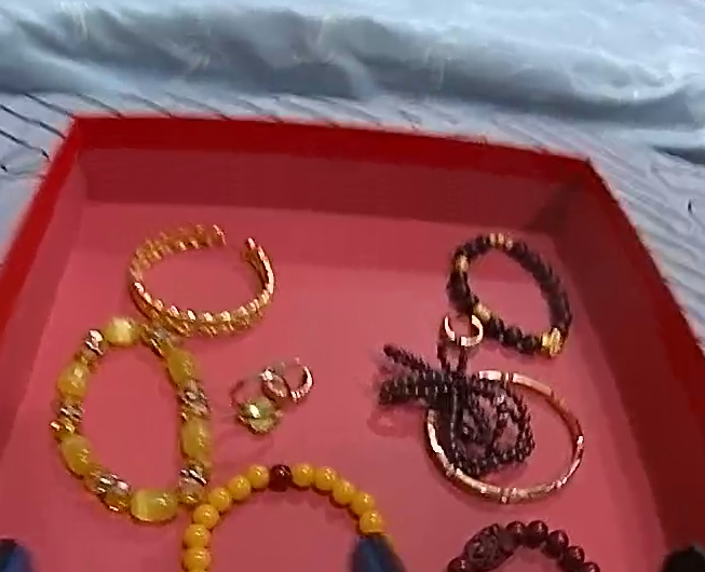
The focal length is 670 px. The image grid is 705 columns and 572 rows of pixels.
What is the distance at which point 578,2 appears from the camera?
2.083 feet

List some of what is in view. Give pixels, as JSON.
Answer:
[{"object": "small gold ring", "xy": [463, 334]}, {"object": "thin rose-gold bangle", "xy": [544, 472]}, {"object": "gold chain-link cuff bangle", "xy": [204, 294]}]

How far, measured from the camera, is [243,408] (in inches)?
8.57

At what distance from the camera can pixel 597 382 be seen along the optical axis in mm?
261

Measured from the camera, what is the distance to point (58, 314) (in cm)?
24.1

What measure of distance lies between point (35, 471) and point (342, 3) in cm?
41.0

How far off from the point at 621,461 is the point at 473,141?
0.495 feet

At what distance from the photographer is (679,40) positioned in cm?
63.3

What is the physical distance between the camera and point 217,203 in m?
0.305

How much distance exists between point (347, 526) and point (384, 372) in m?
0.067

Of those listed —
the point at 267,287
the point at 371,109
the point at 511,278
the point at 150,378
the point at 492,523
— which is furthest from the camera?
the point at 371,109

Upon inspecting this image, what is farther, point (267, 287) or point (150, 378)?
point (267, 287)

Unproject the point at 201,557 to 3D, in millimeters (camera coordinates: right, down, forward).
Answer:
(-41, 77, 174)

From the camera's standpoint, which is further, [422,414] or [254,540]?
[422,414]

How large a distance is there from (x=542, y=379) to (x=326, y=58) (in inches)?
11.98

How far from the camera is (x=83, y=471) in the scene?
7.42 inches

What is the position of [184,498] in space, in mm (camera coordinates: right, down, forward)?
(-50, 64, 188)

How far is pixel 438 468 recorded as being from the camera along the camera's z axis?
0.217 m
